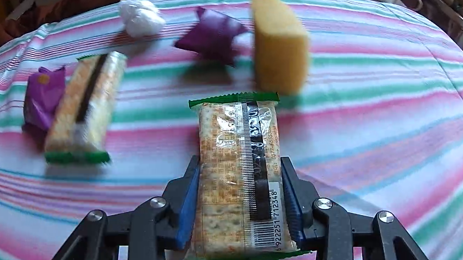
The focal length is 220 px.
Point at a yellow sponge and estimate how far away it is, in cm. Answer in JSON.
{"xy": [279, 46], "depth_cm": 13.6}
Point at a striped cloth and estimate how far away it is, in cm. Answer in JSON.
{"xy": [363, 106], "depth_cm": 16.6}
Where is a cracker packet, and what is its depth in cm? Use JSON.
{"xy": [241, 169], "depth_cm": 10.5}
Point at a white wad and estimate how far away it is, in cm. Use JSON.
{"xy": [141, 18], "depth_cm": 19.2}
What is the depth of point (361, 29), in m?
0.254
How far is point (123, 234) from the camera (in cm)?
6.3
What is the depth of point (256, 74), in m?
0.173
